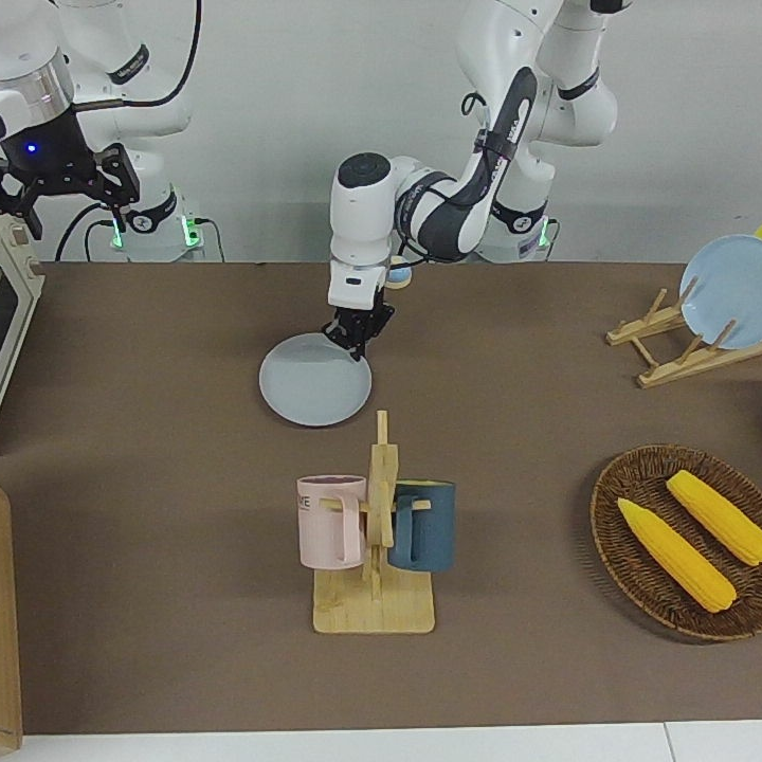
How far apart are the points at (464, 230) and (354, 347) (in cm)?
30.1
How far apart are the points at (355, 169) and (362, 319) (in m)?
0.263
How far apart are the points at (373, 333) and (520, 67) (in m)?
0.445
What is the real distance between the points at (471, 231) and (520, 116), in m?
0.155
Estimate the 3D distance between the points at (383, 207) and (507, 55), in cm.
24.0
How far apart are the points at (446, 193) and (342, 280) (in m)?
0.184
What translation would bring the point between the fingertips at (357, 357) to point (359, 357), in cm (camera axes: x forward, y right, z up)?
-0.5, 0.3, 0.0
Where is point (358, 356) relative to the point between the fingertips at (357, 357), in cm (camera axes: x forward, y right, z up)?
-1.8, 0.1, 0.1
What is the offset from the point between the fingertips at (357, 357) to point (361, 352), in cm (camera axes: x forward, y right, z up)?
-1.9, 0.7, 0.6
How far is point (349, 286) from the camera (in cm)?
91.2
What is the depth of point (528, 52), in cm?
82.5
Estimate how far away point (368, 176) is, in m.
0.830
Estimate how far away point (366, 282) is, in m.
0.915
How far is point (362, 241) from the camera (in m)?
0.882
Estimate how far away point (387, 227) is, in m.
0.884
